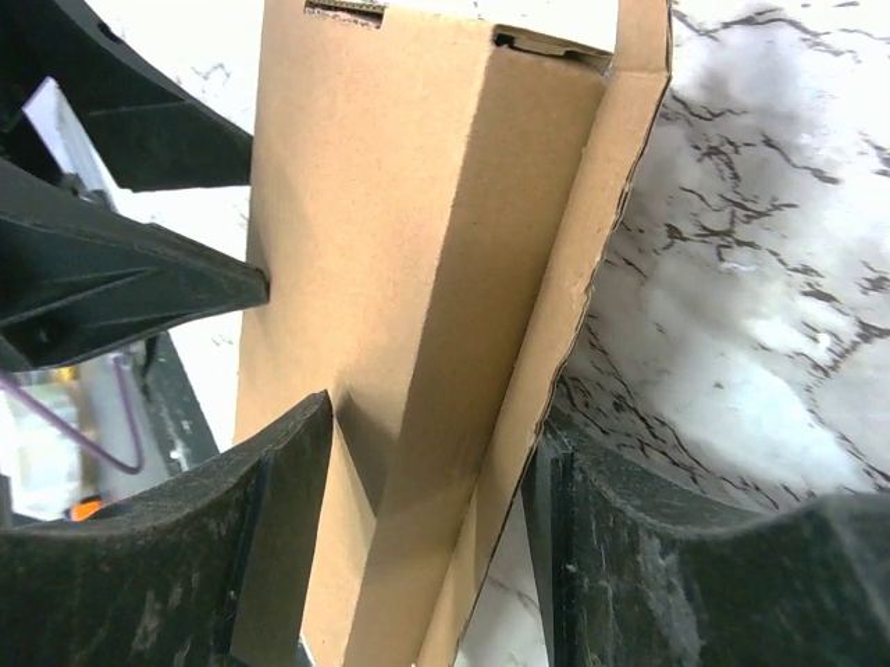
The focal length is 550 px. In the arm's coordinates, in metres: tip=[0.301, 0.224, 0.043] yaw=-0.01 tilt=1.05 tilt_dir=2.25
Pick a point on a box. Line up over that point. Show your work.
Box: pixel (422, 139)
Going straight down, the gripper lands at: (422, 403)
Error right in the picture ~ 0.026 m
Error up in the picture ~ 0.062 m
Picture right, in the arm's axes = (cos(yaw), sin(yaw)) = (cos(-0.01), sin(-0.01)) = (1.000, -0.010)
Picture up, in the arm's axes = (-sin(yaw), cos(yaw)) = (0.010, 1.000)
Move = error right * picture right + error up * picture up = 0.026 * (1.000, -0.010) + 0.062 * (0.010, 1.000) = (0.027, 0.062) m
Goal = tip + move = (0.301, 0.224) + (0.027, 0.062) = (0.328, 0.286) m
Length of the move = sqrt(0.027**2 + 0.062**2) = 0.068 m
Lined up to begin with (within 0.02 m)? 0.068 >= 0.02, so no
